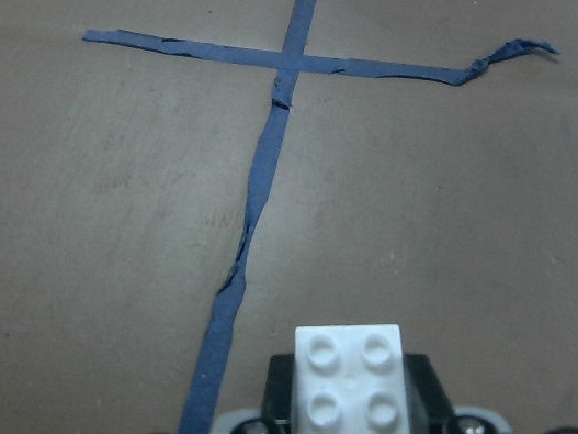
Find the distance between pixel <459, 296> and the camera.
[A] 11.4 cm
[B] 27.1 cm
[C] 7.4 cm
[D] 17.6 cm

[D] 17.6 cm

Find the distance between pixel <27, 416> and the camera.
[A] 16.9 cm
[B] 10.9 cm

[A] 16.9 cm

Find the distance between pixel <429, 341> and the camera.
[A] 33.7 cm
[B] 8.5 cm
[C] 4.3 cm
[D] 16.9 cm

[D] 16.9 cm

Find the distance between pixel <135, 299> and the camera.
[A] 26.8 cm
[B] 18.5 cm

[B] 18.5 cm

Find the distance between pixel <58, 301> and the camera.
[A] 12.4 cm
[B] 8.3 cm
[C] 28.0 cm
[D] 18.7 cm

[D] 18.7 cm

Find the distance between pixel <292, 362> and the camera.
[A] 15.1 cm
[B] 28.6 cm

[A] 15.1 cm

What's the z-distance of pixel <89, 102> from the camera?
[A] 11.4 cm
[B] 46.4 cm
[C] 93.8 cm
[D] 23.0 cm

[D] 23.0 cm

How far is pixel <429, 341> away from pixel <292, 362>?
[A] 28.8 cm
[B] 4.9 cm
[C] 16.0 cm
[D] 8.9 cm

[B] 4.9 cm

